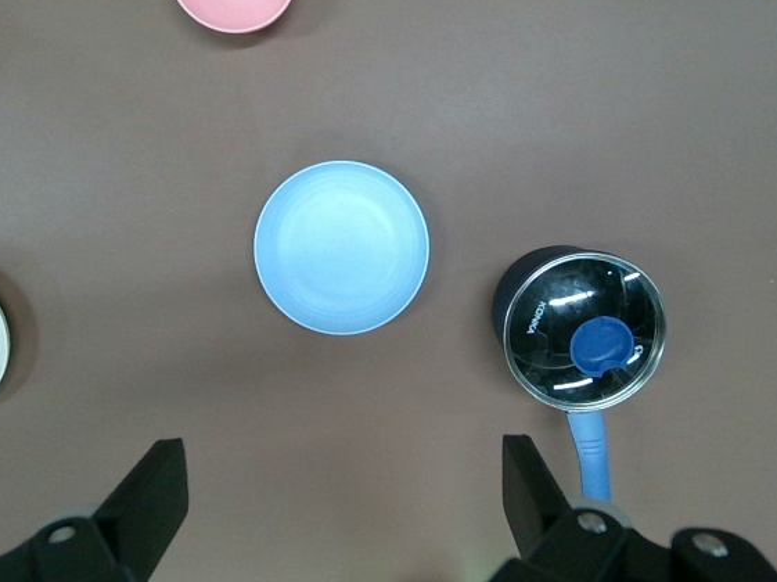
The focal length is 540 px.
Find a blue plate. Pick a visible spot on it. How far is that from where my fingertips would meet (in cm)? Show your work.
Where the fingertips would meet: pixel (344, 446), depth ≈ 16.4 cm
Blue plate: pixel (341, 247), depth ≈ 62.2 cm
Forward = object depth − fingertip depth = 62.2 − 16.4 = 45.8 cm
Right of the fingertips ≈ -3.4 cm
Down from the fingertips ≈ -6.5 cm
Straight-line distance = √(forward² + right² + down²) = √(45.8² + (-3.4)² + (-6.5)²) = 46.4 cm
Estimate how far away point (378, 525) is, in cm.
67.8
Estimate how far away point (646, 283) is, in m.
0.541
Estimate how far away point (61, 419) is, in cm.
66.4
